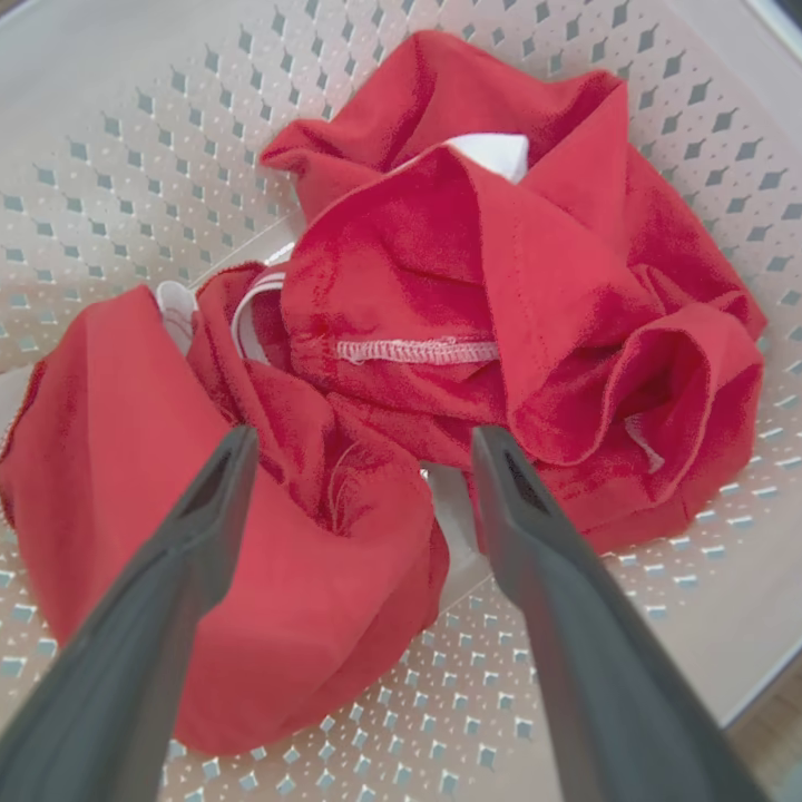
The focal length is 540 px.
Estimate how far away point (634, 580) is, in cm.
15.8
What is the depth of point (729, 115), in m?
0.172
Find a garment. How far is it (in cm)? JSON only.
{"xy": [393, 346], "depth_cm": 17.8}
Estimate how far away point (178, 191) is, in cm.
21.6
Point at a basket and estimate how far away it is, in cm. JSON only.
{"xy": [2, 170], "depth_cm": 15.8}
